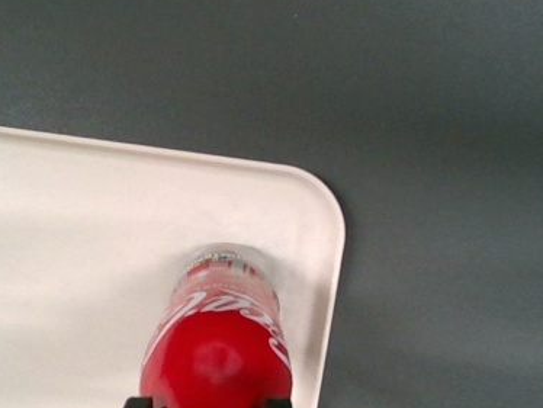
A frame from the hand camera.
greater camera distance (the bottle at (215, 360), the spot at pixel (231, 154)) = the spot at pixel (231, 154)
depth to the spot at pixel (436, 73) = 0.291 meters
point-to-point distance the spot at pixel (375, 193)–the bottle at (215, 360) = 0.170 meters
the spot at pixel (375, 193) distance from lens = 0.293 meters
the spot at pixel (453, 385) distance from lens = 0.298 meters
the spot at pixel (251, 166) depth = 0.290 meters
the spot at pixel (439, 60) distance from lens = 0.291 meters
